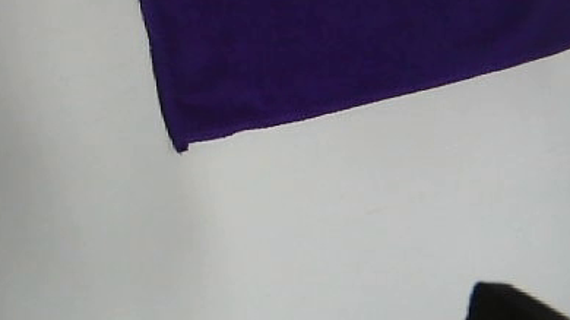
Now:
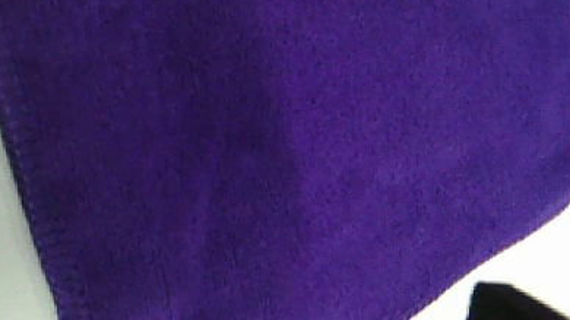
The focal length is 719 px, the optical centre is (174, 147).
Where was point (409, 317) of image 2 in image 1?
[353, 108]
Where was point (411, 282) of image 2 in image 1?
[353, 87]
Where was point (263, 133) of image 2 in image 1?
out of view
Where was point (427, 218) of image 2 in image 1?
[364, 52]
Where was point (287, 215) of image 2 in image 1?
[271, 26]
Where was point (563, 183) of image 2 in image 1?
[473, 59]
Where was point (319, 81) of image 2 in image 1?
out of view
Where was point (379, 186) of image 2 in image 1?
[330, 25]
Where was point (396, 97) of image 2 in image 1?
out of view
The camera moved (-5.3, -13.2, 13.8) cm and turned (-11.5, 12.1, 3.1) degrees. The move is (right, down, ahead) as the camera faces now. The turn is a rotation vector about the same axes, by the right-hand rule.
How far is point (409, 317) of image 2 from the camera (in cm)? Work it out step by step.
In image 1: (353, 108)
Lens distortion: small
Corrected for the turn = (353, 108) rotated by (11.5, -12.1, -3.1) degrees = (194, -43)
Parallax in y = -43 - 317 = -360 px
Pixels from centre = -43 - 147 = -190 px
Depth = (focal length · move down - pixels from centre · move ahead) / parallax = (719 · (-13.2) - (-190) · 13.8) / (-360) = (-9490.8 - (-2622)) / (-360) = -6868.8 / (-360) = 19.1 cm
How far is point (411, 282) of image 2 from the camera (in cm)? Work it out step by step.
In image 1: (353, 87)
Lens distortion: small
Corrected for the turn = (353, 87) rotated by (11.5, -12.1, -3.1) degrees = (194, -65)
Parallax in y = -65 - 282 = -347 px
Pixels from centre = -65 - 147 = -212 px
Depth = (focal length · move down - pixels from centre · move ahead) / parallax = (719 · (-13.2) - (-212) · 13.8) / (-347) = (-9490.8 - (-2925.6)) / (-347) = -6565.2 / (-347) = 18.9 cm
